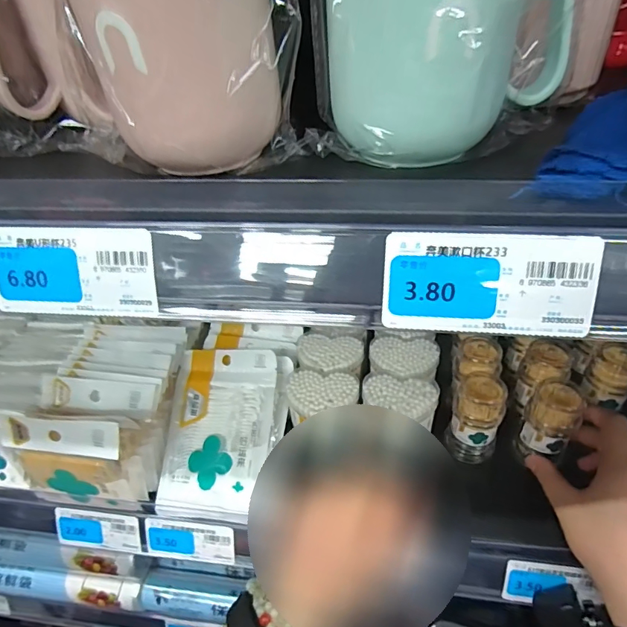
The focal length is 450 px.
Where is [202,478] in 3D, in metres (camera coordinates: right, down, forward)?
(-0.095, 0.142, 0.374)

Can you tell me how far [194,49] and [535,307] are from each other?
167 millimetres

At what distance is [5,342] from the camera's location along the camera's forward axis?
1.527ft

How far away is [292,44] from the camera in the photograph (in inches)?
8.21

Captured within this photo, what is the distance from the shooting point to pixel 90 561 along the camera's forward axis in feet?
1.781

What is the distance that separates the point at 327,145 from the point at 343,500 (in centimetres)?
24.0

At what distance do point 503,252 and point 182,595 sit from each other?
586 mm

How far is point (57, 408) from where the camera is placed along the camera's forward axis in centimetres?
38.7

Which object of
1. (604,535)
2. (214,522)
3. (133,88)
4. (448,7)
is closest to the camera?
(448,7)

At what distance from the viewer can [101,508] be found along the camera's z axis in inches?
15.17

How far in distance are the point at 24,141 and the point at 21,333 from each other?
0.276 m

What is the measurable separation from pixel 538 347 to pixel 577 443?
8.9cm

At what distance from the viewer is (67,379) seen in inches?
15.53

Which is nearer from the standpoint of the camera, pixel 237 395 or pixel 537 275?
pixel 537 275

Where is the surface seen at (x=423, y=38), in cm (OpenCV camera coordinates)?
(4.2, -10.2, 17.7)

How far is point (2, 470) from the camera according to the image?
1.291 feet

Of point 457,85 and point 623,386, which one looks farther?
point 623,386

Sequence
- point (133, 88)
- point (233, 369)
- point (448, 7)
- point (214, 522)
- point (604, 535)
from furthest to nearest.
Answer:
point (233, 369) > point (214, 522) > point (604, 535) > point (133, 88) > point (448, 7)

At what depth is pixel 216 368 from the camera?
0.414m

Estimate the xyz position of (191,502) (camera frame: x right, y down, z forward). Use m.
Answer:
(-0.104, 0.163, 0.373)

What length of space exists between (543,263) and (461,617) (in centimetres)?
54.8

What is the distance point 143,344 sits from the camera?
42.1cm
